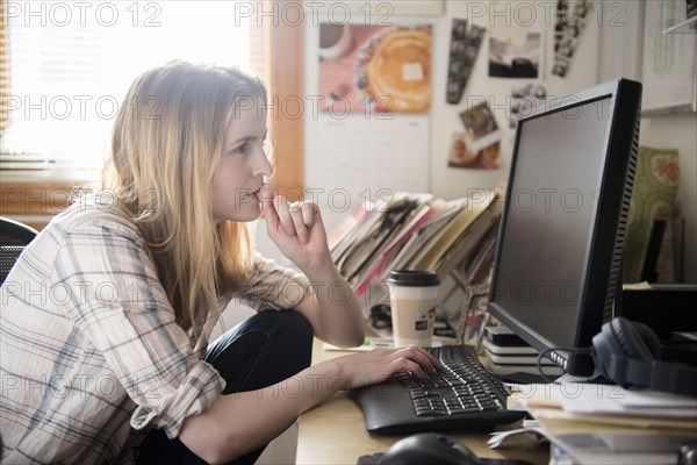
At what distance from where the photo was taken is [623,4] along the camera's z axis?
2047mm

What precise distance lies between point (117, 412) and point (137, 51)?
4.00ft

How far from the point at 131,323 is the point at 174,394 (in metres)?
0.11

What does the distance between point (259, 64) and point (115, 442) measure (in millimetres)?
1197

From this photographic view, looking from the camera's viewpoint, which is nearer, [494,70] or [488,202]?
[488,202]

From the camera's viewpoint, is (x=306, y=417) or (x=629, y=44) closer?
(x=306, y=417)

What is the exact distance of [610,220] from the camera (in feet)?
3.03

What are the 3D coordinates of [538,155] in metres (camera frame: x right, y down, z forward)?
(0.32, -0.13, 1.29)

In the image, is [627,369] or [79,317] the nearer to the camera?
[627,369]

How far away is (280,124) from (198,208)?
908 mm

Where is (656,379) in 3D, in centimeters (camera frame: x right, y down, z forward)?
(29, 14, 72)

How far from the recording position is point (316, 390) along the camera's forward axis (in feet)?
3.68

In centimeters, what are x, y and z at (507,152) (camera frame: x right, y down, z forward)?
(43, -22, 211)

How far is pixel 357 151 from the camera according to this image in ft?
6.93

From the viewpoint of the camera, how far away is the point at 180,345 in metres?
1.05

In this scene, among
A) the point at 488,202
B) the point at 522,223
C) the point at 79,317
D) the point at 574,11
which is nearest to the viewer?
the point at 79,317

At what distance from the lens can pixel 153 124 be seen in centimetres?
124

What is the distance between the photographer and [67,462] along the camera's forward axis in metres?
1.19

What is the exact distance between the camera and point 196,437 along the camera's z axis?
1.02m

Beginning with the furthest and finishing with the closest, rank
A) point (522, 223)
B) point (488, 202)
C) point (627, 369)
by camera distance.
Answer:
point (488, 202), point (522, 223), point (627, 369)

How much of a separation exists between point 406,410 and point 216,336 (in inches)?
48.0

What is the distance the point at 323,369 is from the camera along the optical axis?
1.15 metres

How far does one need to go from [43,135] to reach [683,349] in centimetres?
183
